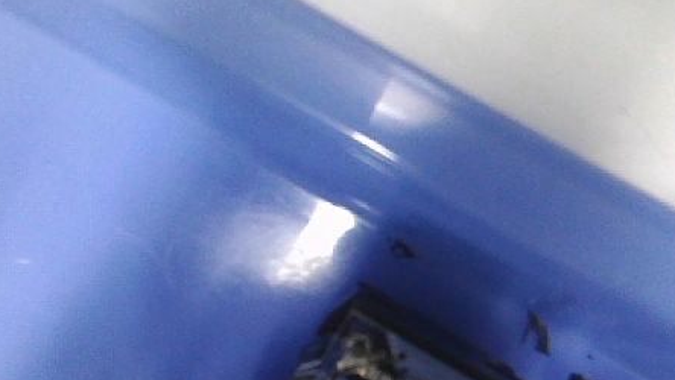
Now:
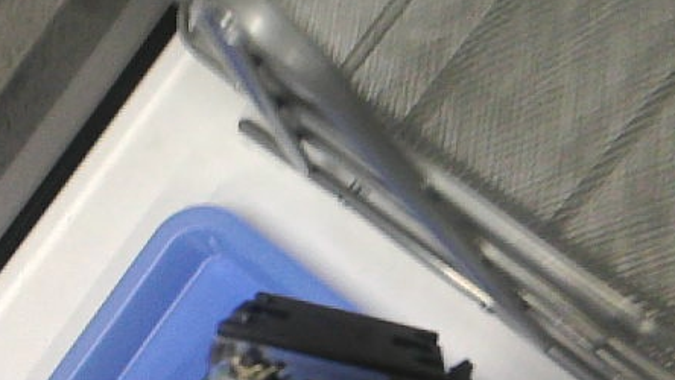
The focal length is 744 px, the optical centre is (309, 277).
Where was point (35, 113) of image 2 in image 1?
out of view
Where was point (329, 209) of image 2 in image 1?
out of view
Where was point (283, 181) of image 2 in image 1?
out of view
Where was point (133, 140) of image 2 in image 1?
out of view
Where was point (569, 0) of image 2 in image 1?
out of view
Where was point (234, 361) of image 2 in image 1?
moved
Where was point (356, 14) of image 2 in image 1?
out of view
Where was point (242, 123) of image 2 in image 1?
out of view
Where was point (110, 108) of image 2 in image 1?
out of view
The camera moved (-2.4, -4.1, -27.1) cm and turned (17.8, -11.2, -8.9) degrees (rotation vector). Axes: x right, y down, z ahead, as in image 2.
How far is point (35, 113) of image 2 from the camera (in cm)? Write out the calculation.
Same point in image 1: out of view, so can't triangulate
Depth by eye ~ 45.0 cm
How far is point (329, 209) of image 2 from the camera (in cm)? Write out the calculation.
Same point in image 1: out of view, so can't triangulate
Depth by eye ~ 44.5 cm
